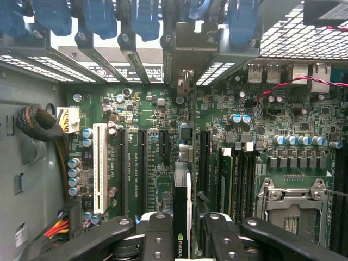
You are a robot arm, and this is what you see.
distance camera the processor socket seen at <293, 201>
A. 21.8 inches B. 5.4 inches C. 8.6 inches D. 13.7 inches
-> C. 8.6 inches
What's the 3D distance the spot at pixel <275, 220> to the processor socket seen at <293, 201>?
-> 1.1 inches
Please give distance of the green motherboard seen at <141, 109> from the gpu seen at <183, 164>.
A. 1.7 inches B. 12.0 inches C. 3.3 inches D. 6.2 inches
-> C. 3.3 inches
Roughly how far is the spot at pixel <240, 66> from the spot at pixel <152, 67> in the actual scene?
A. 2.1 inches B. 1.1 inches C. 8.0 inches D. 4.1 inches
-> D. 4.1 inches
